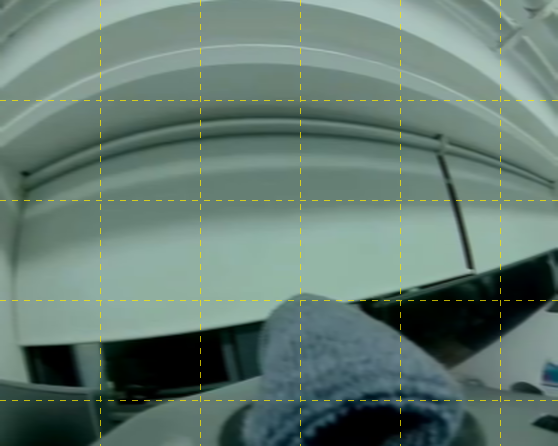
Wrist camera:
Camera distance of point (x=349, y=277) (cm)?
51.9 cm
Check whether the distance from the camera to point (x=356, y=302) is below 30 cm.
no
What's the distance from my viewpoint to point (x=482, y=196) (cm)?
66.5 cm
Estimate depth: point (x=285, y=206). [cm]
58.1 cm
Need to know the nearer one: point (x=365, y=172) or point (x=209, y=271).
point (x=209, y=271)
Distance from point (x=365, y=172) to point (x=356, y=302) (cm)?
42.8 cm
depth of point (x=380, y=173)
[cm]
64.3 cm
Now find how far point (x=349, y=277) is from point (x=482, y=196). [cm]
83.0 cm
